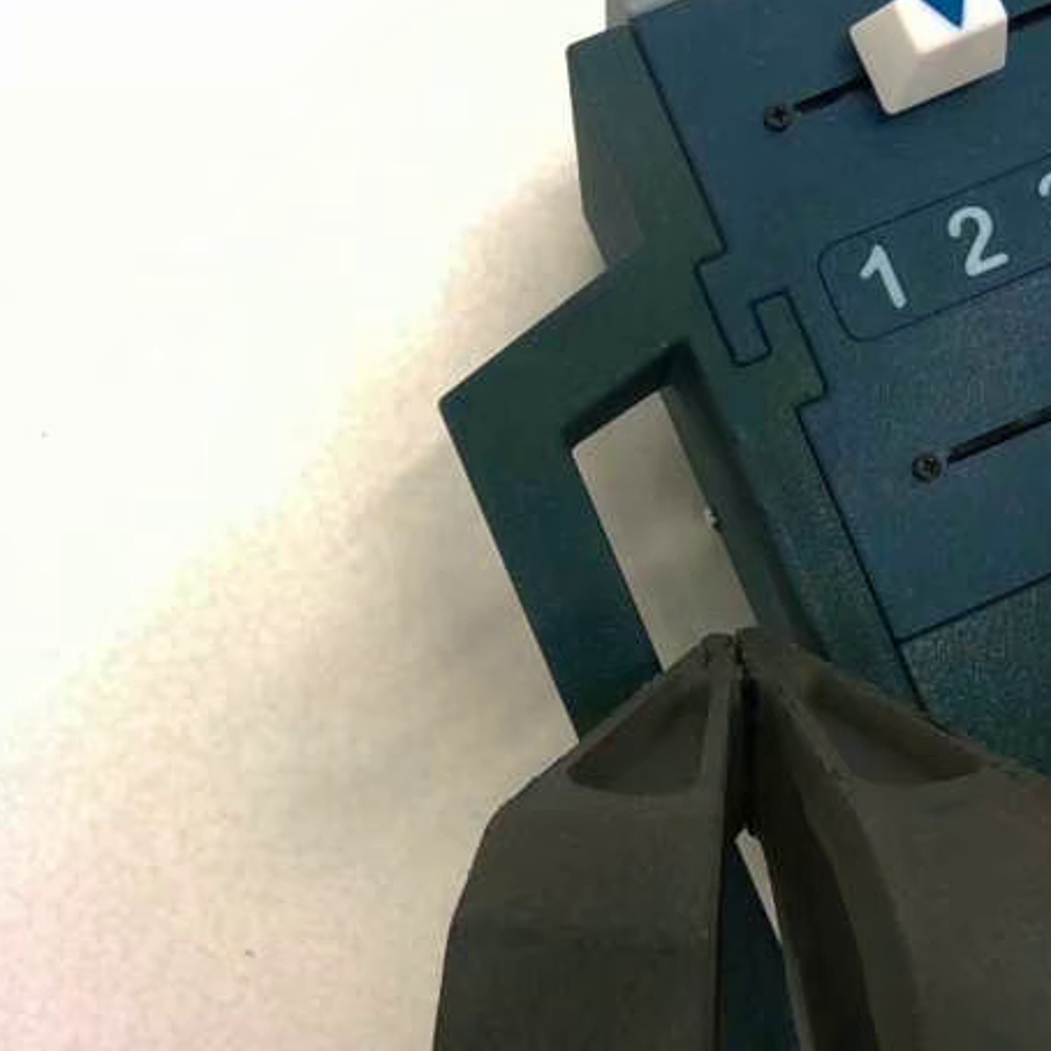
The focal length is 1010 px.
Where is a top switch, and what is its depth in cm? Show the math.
Location: (927, 38)
Opposite edges: (867, 68), (1003, 10)
Apparent span = √((1003 - 867)² + (68 - 10)²) = 148 px
Real span ≈ 1.9 cm
Depth = focal length × real span / apparent span = 1010 × 1.9 / 148 = 13.0 cm
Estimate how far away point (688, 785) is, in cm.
9.0
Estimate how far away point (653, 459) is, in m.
0.231
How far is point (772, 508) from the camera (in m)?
0.144
